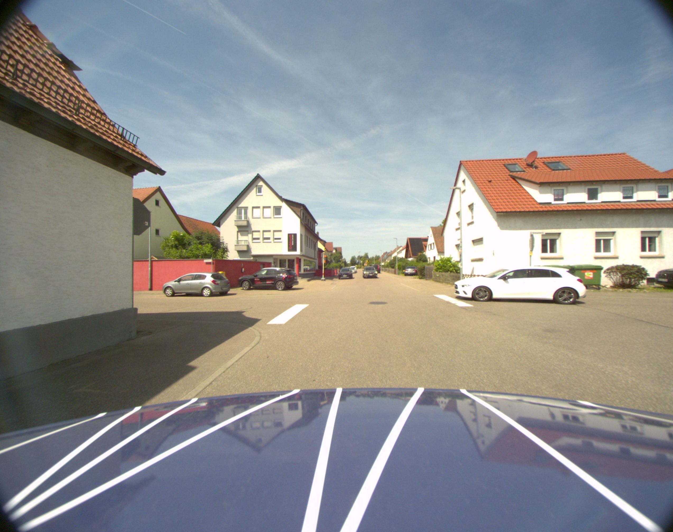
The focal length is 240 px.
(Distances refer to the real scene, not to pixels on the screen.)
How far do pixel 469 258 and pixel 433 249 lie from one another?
1188 inches

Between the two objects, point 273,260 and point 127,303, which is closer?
point 127,303

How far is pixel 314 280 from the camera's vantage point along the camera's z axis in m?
28.2

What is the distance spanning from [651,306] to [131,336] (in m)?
16.8

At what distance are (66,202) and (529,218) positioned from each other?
18776 millimetres

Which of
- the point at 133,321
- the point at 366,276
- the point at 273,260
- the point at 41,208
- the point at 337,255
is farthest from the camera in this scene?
the point at 337,255

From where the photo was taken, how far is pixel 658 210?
13.0 meters

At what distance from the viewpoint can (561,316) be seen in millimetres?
7451

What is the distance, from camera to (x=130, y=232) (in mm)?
5502

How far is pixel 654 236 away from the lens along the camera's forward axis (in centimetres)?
1347

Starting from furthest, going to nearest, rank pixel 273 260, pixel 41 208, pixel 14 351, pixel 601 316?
pixel 273 260, pixel 601 316, pixel 41 208, pixel 14 351

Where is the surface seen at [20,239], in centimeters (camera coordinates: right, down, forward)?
(-449, -37, 349)

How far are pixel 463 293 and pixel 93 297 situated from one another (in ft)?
36.8

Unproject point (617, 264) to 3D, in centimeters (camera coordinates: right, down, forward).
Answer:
(1604, -10, 1352)

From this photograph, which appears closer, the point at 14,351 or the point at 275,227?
the point at 14,351

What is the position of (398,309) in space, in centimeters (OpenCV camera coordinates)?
(238, 165, 915)

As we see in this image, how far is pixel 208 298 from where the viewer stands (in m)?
14.1

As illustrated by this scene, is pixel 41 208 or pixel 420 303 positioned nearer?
pixel 41 208

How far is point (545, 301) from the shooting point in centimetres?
894

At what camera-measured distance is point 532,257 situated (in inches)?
550

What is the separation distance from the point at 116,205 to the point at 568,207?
65.4 ft

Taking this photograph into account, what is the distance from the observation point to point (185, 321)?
7861 millimetres

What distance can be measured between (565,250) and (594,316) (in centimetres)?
878
